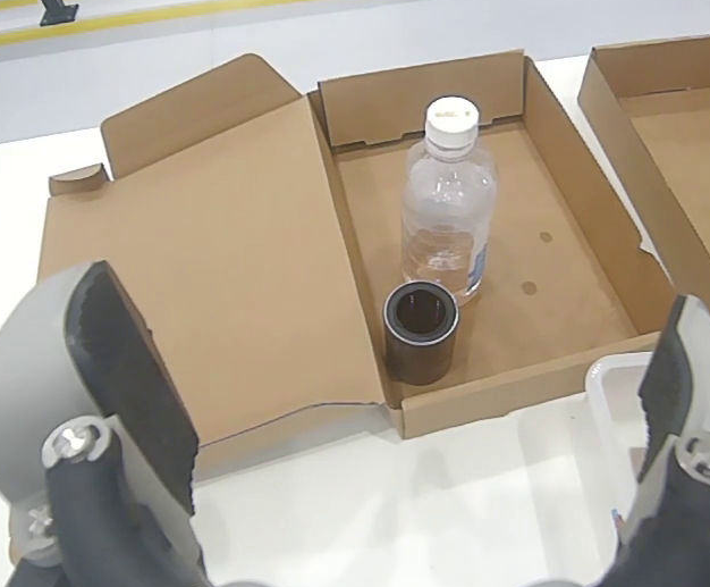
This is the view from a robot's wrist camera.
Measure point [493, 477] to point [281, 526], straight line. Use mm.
148 millimeters
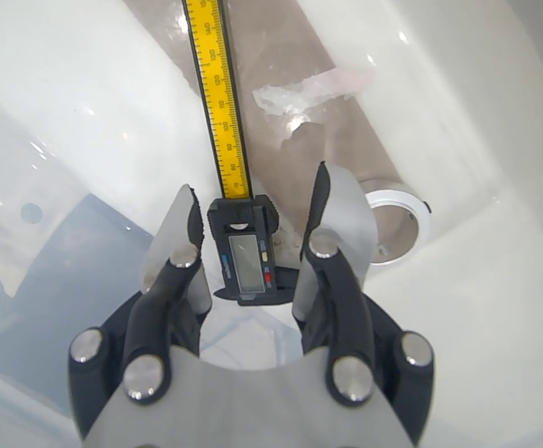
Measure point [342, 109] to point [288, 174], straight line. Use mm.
40 millimeters
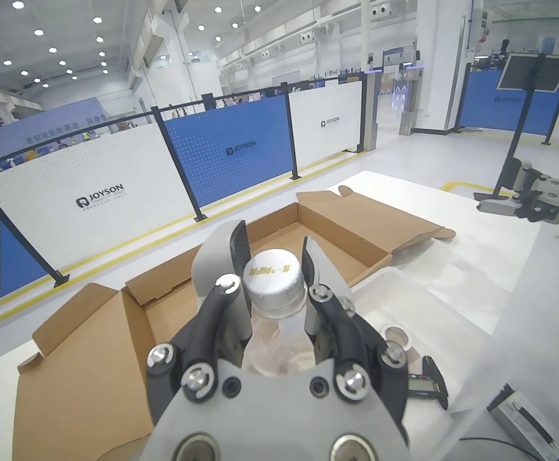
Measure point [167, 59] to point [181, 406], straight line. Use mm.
4747 millimeters
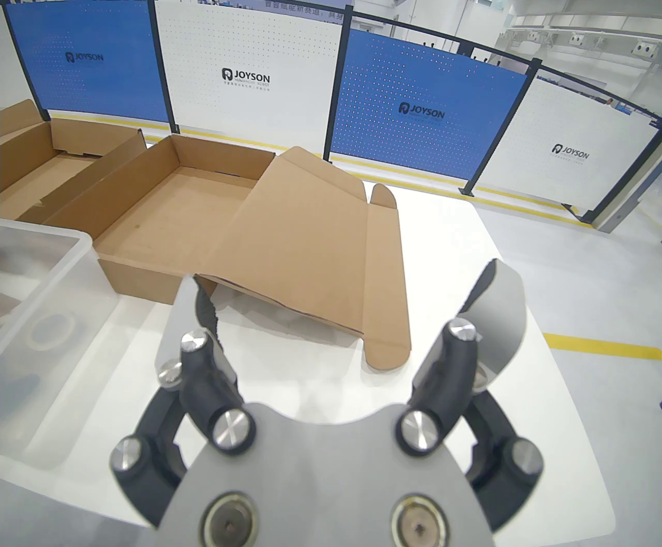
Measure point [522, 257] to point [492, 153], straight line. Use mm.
1041 millimeters
